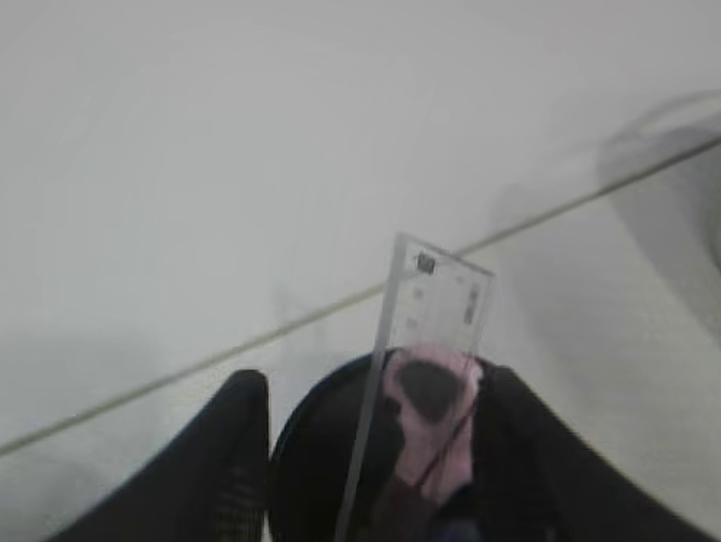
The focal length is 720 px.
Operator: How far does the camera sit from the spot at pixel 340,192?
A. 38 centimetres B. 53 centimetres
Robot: A
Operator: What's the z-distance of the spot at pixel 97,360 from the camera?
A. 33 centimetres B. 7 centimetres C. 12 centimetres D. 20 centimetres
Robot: A
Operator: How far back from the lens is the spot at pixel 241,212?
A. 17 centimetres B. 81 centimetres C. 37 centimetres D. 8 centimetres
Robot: C
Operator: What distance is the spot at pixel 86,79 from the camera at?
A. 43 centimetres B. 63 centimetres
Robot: A
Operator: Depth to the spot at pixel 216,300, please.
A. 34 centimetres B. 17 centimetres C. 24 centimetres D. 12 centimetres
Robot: A
